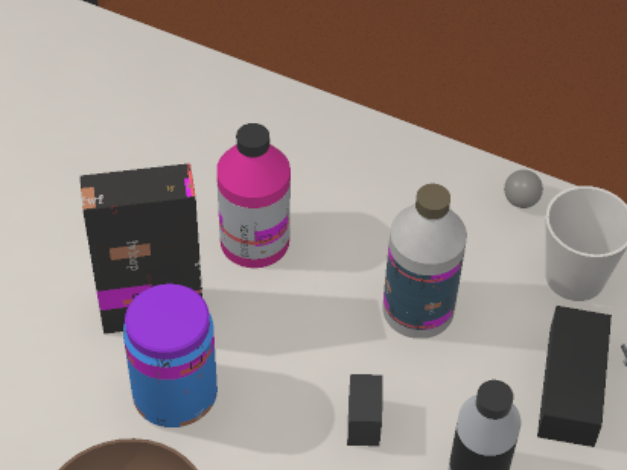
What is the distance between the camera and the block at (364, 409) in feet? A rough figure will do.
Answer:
4
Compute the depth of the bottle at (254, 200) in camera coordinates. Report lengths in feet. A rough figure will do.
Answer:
4
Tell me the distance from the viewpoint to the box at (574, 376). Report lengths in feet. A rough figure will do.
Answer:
4
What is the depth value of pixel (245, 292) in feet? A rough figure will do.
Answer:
4
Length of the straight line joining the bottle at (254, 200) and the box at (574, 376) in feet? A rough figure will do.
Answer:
1
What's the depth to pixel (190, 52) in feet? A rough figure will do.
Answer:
5
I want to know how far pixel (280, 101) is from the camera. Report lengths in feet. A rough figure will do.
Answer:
5
